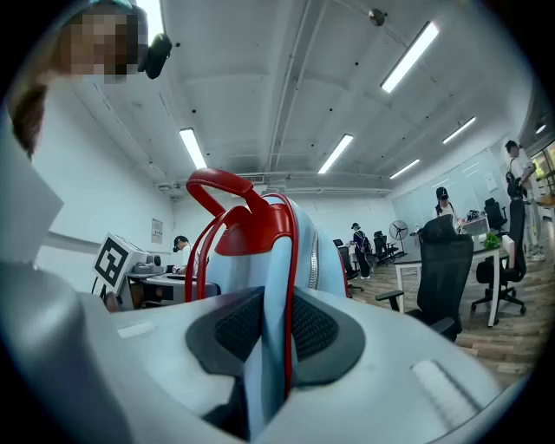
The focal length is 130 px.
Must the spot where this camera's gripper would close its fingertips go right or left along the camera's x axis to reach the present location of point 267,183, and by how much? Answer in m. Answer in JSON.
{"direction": "left", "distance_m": 0.263}

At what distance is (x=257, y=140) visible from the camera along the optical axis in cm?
252.6

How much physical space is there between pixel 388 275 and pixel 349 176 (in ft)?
11.89

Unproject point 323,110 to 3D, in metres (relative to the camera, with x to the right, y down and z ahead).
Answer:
(0.956, -2.315, 2.131)

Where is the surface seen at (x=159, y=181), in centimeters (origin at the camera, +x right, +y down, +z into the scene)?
(-291.2, -101.9, 252.6)

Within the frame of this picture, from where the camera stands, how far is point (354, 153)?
359.0cm

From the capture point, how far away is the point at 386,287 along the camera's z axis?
2115 mm

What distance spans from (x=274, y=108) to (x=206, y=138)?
1426 millimetres

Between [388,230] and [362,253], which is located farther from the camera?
[388,230]

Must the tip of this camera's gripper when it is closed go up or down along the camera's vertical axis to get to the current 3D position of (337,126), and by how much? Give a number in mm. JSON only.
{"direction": "up", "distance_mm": 2361}

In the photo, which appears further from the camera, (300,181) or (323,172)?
(300,181)

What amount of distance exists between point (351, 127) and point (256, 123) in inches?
93.12

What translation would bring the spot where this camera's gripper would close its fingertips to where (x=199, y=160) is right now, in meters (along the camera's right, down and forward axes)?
(-1.338, -1.127, 1.850)

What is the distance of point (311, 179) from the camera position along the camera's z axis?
4069 mm

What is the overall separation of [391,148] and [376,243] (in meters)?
3.38

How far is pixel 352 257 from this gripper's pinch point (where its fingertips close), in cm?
420.0

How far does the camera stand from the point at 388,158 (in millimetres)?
3727

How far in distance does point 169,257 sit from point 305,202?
4.41 meters

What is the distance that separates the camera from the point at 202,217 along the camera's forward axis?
136.88 inches

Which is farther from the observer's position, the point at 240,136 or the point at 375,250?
the point at 375,250

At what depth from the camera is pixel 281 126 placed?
2312 millimetres

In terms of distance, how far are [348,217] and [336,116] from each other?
127.48 inches

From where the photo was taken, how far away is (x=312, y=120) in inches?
93.94

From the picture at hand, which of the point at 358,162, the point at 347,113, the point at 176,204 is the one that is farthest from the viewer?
the point at 358,162

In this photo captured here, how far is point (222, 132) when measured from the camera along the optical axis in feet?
7.01

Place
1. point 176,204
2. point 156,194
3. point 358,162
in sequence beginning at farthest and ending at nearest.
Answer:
point 358,162 > point 176,204 > point 156,194

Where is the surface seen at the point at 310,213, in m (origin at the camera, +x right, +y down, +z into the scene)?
(1.050, -0.289, 4.151)
